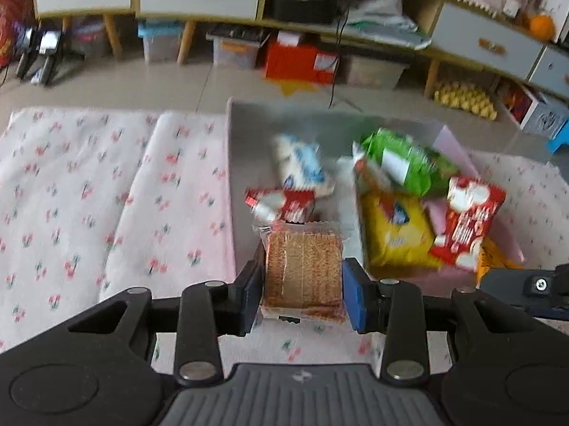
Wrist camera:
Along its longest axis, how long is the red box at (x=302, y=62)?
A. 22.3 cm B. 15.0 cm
A. 22.3 cm
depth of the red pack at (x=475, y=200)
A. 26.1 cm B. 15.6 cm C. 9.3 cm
A. 26.1 cm
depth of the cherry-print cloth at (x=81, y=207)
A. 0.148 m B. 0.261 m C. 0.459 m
B. 0.261 m
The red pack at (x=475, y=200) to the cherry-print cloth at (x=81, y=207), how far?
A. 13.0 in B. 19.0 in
A. 13.0 in
